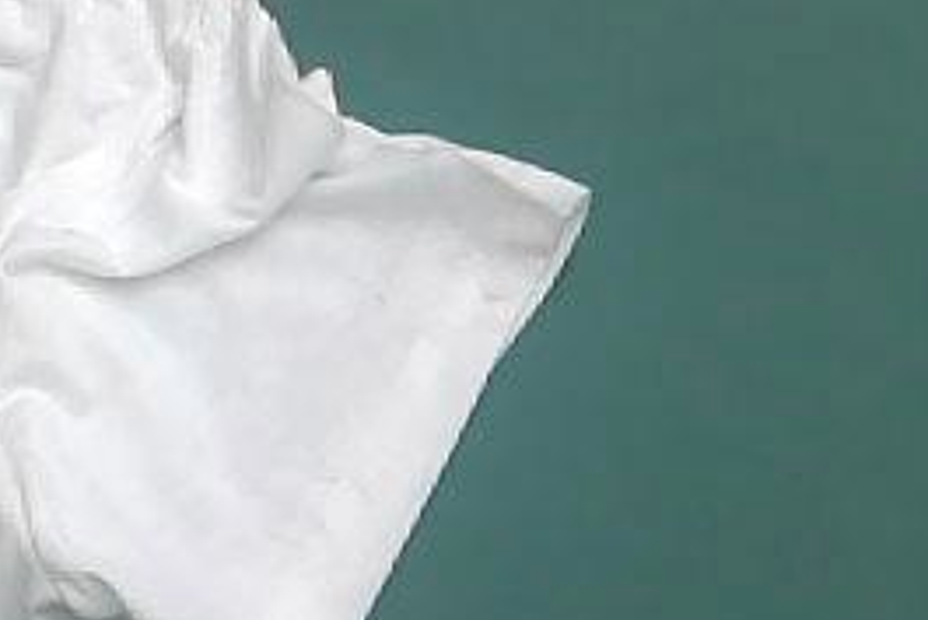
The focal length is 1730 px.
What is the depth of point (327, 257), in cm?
48.0
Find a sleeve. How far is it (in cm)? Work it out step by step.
Position in the image: (243, 362)
Edges: (26, 231), (435, 474)
Apparent size = √((435 − 26)² + (474 − 231)²) = 476 px
Physical size ≈ 12.9 cm
Distance = focal length × physical size ÷ apparent size = 1730 × 12.9 ÷ 476 = 46.9 cm
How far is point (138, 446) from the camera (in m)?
0.455
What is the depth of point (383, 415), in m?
0.460
